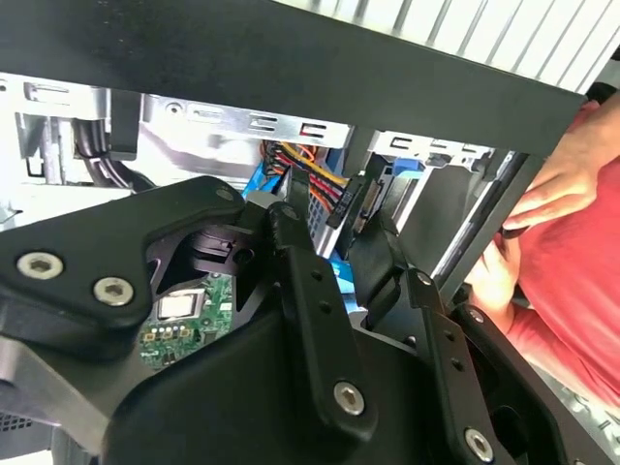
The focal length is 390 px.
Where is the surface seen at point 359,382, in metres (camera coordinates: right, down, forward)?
(0.009, 0.028, 0.069)

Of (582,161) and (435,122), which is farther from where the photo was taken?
(582,161)

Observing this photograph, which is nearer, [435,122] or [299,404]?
[299,404]

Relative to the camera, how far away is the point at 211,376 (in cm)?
6.6

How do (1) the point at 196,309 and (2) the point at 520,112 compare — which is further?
(1) the point at 196,309

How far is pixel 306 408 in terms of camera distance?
2.51 inches

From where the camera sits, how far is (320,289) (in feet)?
0.292

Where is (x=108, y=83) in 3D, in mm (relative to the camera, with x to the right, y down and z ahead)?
(-62, -45, 117)

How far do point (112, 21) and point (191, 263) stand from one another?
0.238ft

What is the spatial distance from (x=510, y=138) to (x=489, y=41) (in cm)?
22.7

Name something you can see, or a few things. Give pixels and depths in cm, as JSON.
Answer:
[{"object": "black connector", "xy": [346, 200], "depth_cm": 16.4}]

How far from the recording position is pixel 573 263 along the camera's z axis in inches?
26.23

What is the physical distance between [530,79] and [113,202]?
0.622ft

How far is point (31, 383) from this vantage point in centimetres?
6.4

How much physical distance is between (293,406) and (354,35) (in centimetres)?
12.4

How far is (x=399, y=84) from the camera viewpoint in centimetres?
15.7

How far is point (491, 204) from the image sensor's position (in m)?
0.235

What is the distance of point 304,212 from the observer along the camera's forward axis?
131 mm
